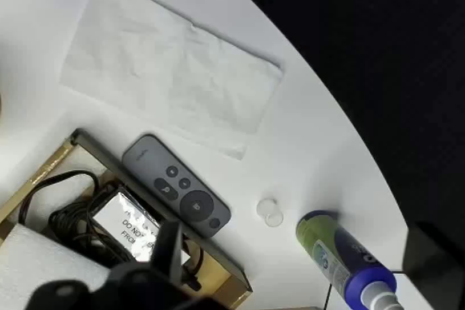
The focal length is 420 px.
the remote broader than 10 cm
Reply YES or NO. NO.
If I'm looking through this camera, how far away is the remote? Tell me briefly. Looks like 44.9 cm.
